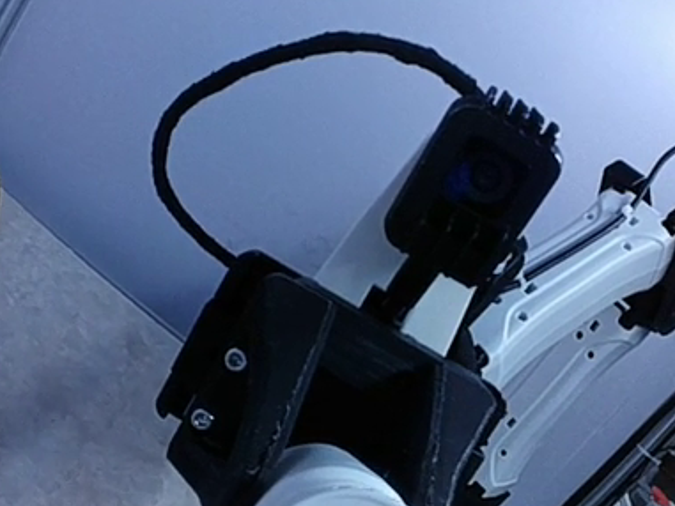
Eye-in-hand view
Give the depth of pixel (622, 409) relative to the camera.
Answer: Close to 732 millimetres.
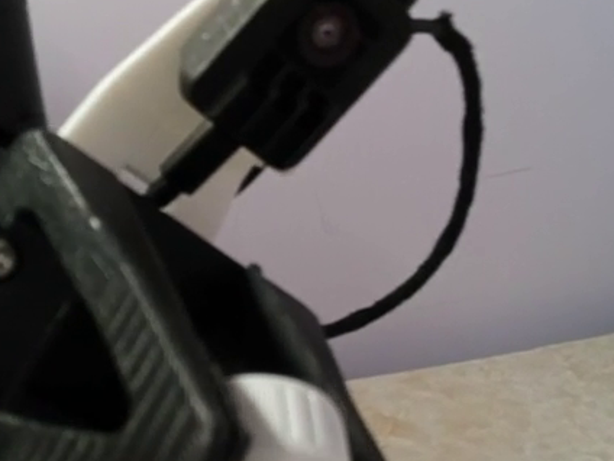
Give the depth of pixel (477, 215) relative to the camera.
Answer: Close to 755 millimetres.
